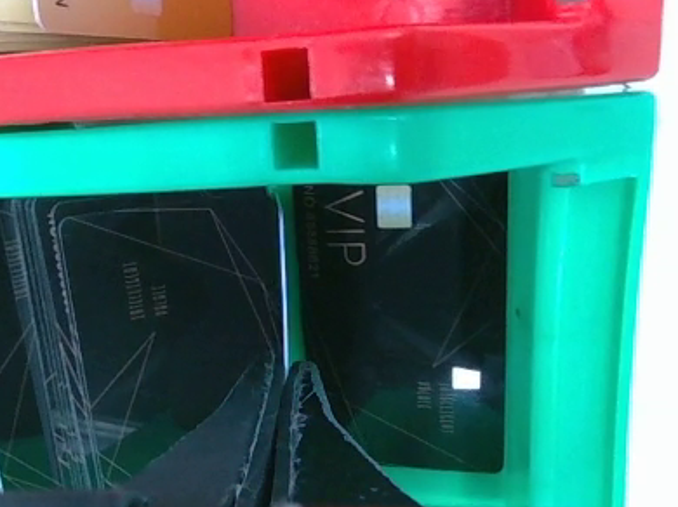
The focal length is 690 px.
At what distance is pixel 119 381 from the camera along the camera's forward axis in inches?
6.92

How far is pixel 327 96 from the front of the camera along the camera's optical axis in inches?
3.74

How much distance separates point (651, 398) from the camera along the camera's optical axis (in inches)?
6.78

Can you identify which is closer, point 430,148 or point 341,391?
point 430,148

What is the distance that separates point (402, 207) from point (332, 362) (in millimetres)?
45

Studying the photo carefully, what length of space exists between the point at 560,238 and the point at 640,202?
1.4 centimetres

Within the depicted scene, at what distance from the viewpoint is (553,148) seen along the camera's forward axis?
0.347ft

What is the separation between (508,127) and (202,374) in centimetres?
10.8

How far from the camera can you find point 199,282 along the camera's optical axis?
0.171 meters

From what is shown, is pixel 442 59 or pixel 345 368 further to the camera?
pixel 345 368

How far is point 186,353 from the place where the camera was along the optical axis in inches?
6.87

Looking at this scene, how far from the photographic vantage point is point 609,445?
13.1 centimetres

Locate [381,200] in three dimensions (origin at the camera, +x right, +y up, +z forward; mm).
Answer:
(10, 13, 169)

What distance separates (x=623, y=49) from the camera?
0.370 ft

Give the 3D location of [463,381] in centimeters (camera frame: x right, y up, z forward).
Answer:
(3.1, -3.3, 17.3)

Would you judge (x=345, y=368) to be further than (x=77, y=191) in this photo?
Yes

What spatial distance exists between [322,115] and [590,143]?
0.143 feet

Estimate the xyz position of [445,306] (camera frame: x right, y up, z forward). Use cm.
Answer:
(2.6, -1.3, 17.1)

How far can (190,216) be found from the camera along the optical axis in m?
0.168

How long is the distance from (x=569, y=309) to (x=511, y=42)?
5.1 cm

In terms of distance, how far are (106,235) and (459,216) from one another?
8.7 cm
